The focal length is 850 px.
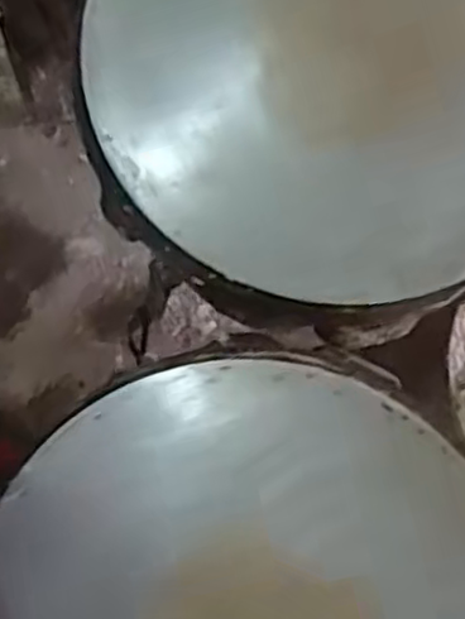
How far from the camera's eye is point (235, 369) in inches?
24.19

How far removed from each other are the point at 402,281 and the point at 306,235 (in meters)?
0.08

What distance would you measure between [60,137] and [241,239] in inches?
36.67

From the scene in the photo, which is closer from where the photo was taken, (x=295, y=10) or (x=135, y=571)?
(x=135, y=571)

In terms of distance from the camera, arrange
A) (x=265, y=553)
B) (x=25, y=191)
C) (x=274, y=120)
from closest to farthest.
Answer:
(x=265, y=553), (x=274, y=120), (x=25, y=191)

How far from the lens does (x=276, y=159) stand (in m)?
0.65

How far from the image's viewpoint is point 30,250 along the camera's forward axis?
1442 mm

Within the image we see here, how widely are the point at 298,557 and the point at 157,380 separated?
15.3 cm

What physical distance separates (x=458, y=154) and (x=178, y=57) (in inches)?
8.87

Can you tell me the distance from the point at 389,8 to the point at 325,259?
0.690ft

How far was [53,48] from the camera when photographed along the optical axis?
41.97 inches

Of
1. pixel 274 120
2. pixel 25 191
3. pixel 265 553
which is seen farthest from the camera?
pixel 25 191

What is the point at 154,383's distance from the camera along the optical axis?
0.61 meters

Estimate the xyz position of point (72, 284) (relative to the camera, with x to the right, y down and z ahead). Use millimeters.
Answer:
(-271, -42, 1437)

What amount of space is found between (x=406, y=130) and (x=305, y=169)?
0.08 meters

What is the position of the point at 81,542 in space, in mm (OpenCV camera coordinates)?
(-105, 161, 600)

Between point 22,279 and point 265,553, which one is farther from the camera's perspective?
point 22,279

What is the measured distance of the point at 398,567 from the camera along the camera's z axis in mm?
584

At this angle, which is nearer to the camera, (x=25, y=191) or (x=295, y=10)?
(x=295, y=10)

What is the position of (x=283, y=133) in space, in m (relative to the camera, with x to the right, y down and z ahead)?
(0.039, -0.136, 0.654)

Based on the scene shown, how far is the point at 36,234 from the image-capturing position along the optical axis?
4.724 ft

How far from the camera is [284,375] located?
61.1cm

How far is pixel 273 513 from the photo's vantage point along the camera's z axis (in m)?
0.60
